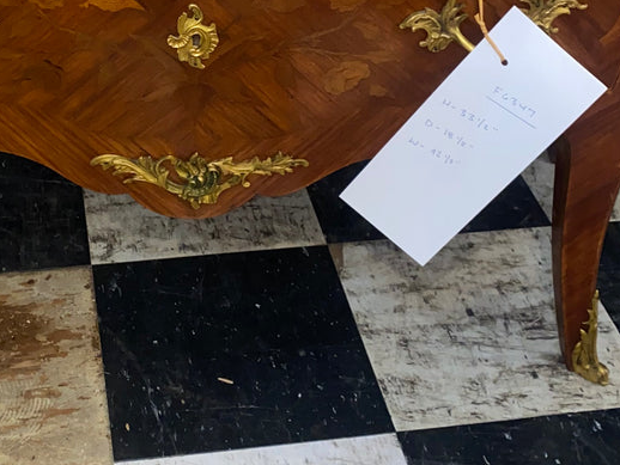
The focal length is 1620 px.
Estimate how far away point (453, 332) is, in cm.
211.9
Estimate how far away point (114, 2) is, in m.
1.683
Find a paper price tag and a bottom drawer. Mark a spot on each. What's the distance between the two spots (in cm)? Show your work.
Paper price tag: at (473, 136), depth ~ 173.8 cm
Bottom drawer: at (157, 26), depth ~ 169.9 cm
Difference in the image plane ~ 35.9 cm
Depth difference = 173.8 - 169.9 = 3.9 cm
Total distance = sqrt(difference in the image plane**2 + depth difference**2) = sqrt(35.9**2 + 3.9**2) = 36.1 cm
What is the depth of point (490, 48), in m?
1.708
